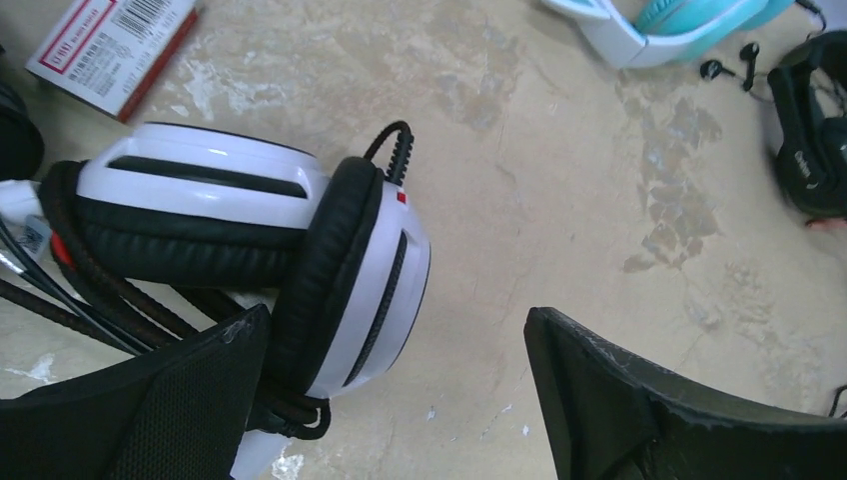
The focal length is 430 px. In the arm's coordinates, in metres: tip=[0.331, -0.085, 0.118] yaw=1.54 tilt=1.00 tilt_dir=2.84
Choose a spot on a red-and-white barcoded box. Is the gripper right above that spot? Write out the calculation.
Red-and-white barcoded box: pixel (109, 44)
Going straight down, the gripper lands at: (395, 314)
Error right in the image ≈ -0.117 m
Error up in the image ≈ 0.121 m
Image right, in the arm's axes = (cos(yaw), sin(yaw)) = (cos(1.54), sin(1.54)) = (0.031, 1.000)
Image up, in the arm's axes = (-sin(yaw), cos(yaw)) = (-1.000, 0.031)
Move = error right · image right + error up · image up = -0.117 · (0.031, 1.000) + 0.121 · (-1.000, 0.031) = (-0.125, -0.113) m
Target = tip + move = (0.331, -0.085) + (-0.125, -0.113) = (0.206, -0.198) m
Distance to move = √((-0.125)² + (-0.113)²) = 0.169 m
Lined up (within 0.02 m)? 0.169 ≥ 0.02, so no
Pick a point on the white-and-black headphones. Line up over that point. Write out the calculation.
White-and-black headphones: pixel (350, 261)
Going straight down, the gripper lands at: (395, 314)
Error right in the image ≈ -0.020 m
Error up in the image ≈ 0.019 m
Image right, in the arm's axes = (cos(yaw), sin(yaw)) = (cos(1.54), sin(1.54)) = (0.031, 1.000)
Image up, in the arm's axes = (-sin(yaw), cos(yaw)) = (-1.000, 0.031)
Move = error right · image right + error up · image up = -0.020 · (0.031, 1.000) + 0.019 · (-1.000, 0.031) = (-0.020, -0.019) m
Target = tip + move = (0.331, -0.085) + (-0.020, -0.019) = (0.311, -0.104) m
Distance to move = √((-0.020)² + (-0.019)²) = 0.028 m
Lined up to begin with (within 0.02 m)? 0.028 ≥ 0.02, so no
